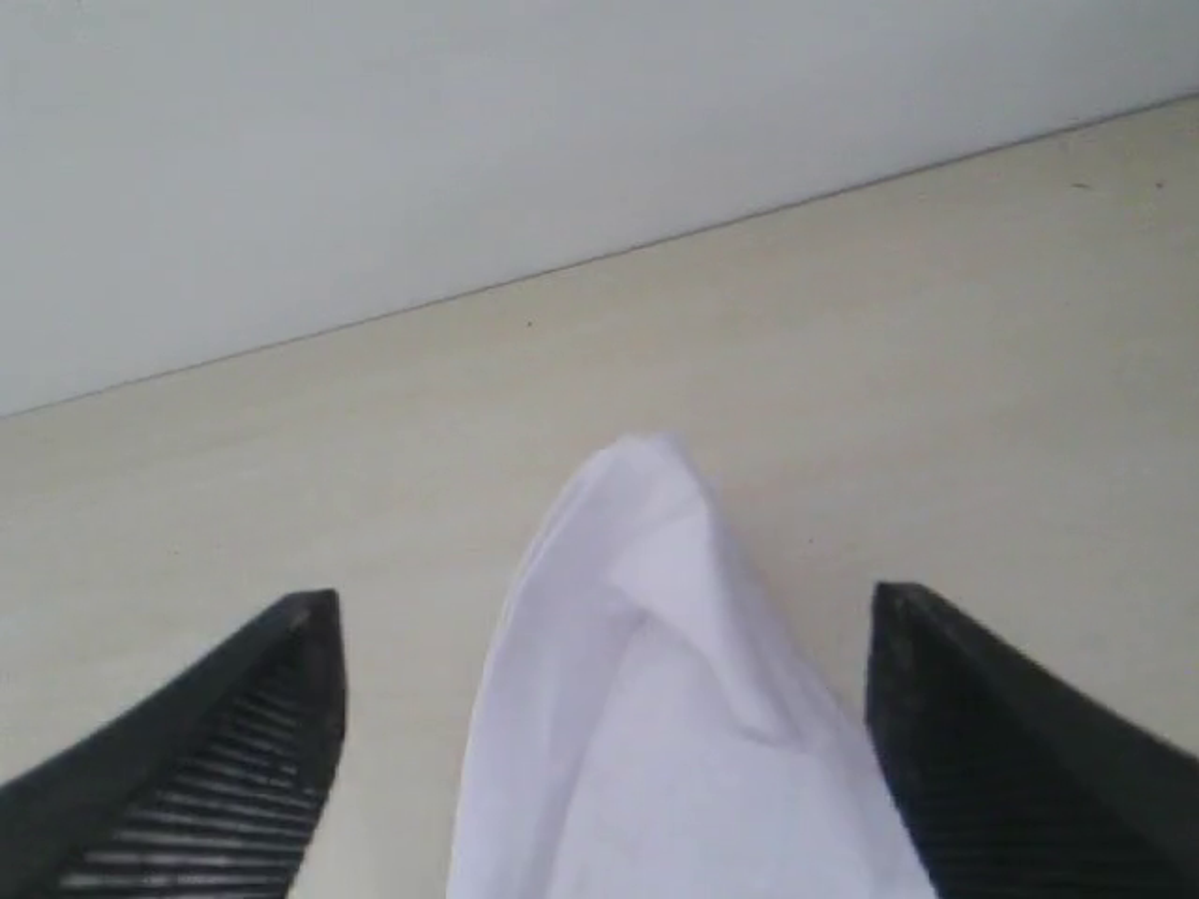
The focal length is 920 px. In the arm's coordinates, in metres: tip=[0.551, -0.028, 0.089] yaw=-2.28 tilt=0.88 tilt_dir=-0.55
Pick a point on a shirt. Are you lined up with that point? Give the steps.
Shirt: pixel (658, 712)
Where the gripper would land if lowered vertically: (695, 781)
Gap right in the picture: about -0.009 m
Gap up in the picture: about 0.016 m
Picture right, in the arm's axes = (cos(yaw), sin(yaw)) = (cos(-2.28), sin(-2.28)) = (-0.651, -0.759)
Picture up, in the arm's axes = (-sin(yaw), cos(yaw)) = (0.759, -0.651)
Move = gap right * picture right + gap up * picture up = -0.009 * (-0.651, -0.759) + 0.016 * (0.759, -0.651) = (0.018, -0.004) m
Goal = tip + move = (0.551, -0.028) + (0.018, -0.004) = (0.569, -0.032) m
Distance to move = sqrt(0.018^2 + (-0.004)^2) = 0.018 m
Lined up (within 0.02 m)? 0.018 < 0.02, so yes
